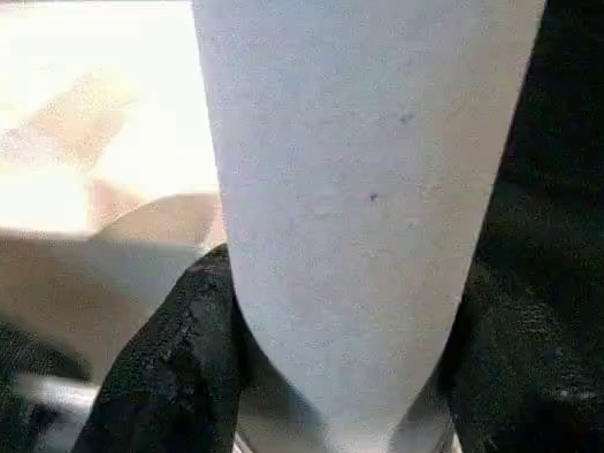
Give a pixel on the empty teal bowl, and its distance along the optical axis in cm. Not in frame
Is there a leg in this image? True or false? True
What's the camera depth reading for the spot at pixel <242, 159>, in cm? 6.5
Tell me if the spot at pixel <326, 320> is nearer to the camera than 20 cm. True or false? True
